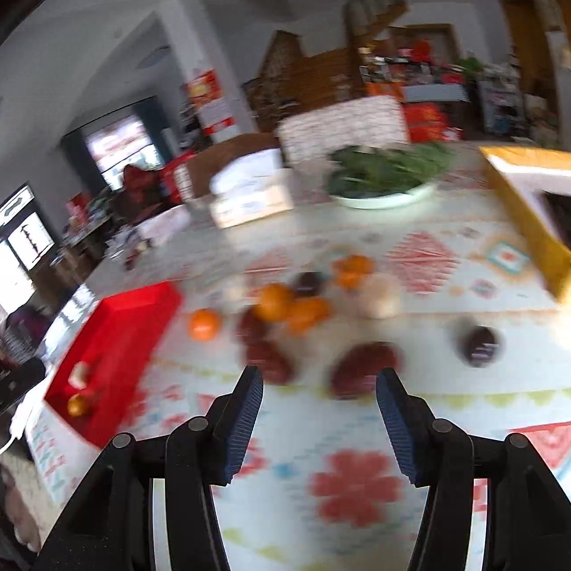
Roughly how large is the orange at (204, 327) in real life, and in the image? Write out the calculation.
True size ≈ 3.3 cm
Edges: (203, 341), (207, 308)
Size in pixels = sqrt((207 - 203)^2 + (341 - 308)^2) = 33 px
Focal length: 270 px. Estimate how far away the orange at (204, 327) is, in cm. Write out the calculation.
Distance = focal length * true size / size in pixels = 270 * 3.3 / 33 = 27.0 cm
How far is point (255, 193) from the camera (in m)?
0.41
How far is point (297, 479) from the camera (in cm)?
14.5
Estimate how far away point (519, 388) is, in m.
0.14
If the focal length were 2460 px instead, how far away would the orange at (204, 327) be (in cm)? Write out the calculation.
Distance = focal length * true size / size in pixels = 2460 * 3.3 / 33 = 246.0 cm
